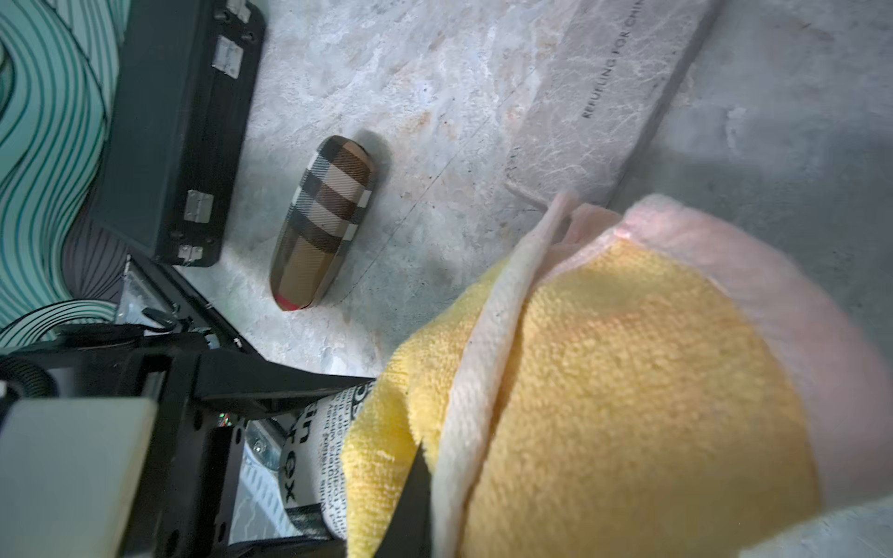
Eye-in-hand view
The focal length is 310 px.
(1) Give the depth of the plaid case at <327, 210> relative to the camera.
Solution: 27.2 centimeters
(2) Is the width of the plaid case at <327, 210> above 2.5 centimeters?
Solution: yes
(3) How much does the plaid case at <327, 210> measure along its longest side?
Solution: 15.8 centimeters
